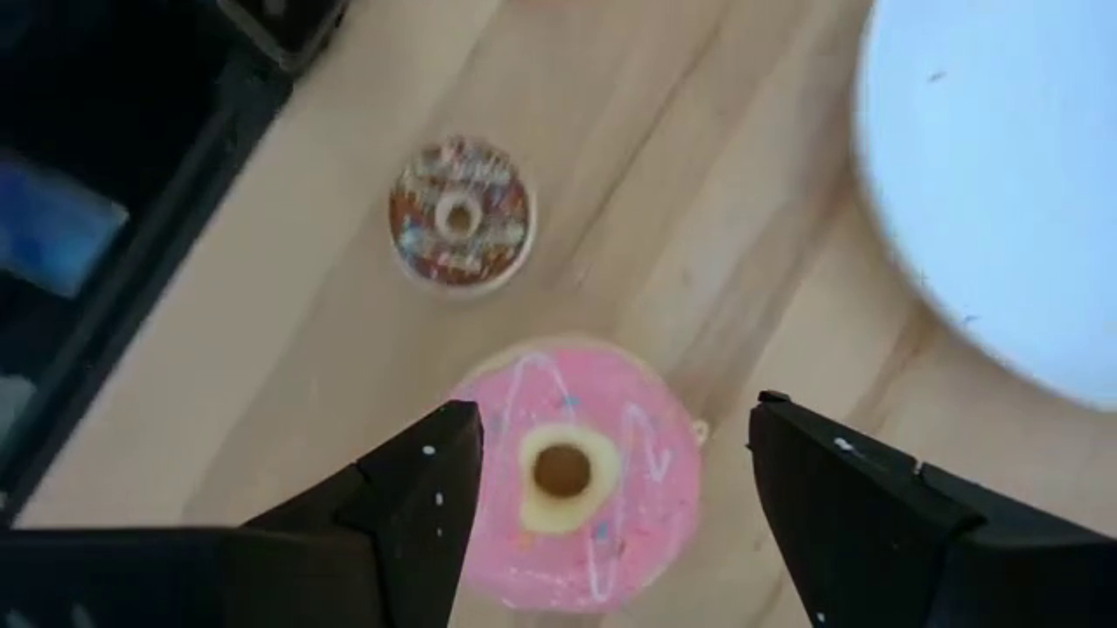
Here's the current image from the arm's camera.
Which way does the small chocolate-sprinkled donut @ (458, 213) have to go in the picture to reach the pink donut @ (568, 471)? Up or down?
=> Down
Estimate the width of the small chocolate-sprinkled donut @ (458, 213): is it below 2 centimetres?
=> No
